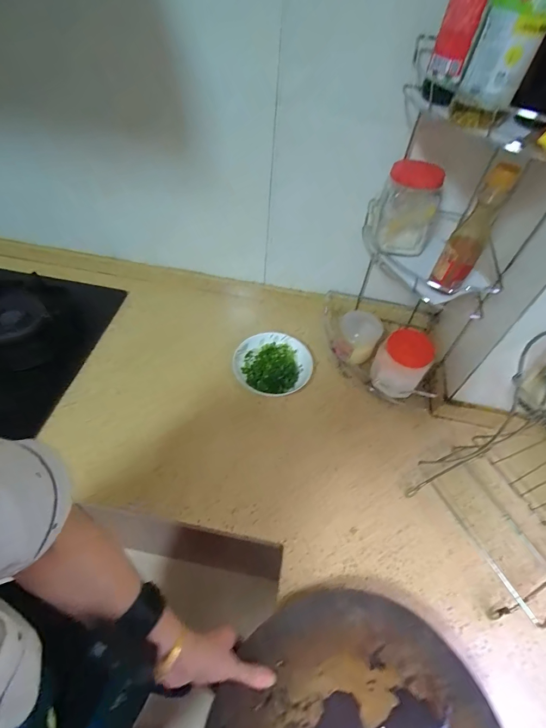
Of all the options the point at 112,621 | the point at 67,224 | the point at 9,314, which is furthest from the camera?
the point at 67,224

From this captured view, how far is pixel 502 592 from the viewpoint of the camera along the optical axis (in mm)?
566

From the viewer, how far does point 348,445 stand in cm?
70.1

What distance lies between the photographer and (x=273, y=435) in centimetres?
70.9

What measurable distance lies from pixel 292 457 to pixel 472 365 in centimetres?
37.4

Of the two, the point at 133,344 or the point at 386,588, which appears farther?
the point at 133,344

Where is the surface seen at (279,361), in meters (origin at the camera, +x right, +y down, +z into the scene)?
(0.015, -0.005, 0.766)

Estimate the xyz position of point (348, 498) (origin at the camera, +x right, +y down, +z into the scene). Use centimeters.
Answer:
(13.6, 24.0, 64.3)

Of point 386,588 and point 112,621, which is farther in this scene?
point 386,588

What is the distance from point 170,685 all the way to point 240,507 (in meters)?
0.250

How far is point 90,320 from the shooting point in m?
0.865

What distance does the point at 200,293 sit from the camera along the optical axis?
0.956m

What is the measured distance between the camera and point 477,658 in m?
0.514

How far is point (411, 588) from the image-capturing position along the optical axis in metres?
0.563

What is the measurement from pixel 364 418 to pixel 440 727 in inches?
17.75

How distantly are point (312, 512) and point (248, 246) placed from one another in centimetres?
103.4

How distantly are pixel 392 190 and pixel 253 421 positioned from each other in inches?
19.21

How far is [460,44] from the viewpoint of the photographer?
43.9 centimetres

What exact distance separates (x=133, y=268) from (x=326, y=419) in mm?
664

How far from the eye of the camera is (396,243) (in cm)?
65.2

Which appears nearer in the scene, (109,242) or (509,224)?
(509,224)

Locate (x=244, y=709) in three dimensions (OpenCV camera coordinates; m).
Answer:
(-0.035, 0.419, 0.435)

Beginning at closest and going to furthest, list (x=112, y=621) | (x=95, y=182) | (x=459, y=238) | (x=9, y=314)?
(x=112, y=621) → (x=459, y=238) → (x=9, y=314) → (x=95, y=182)
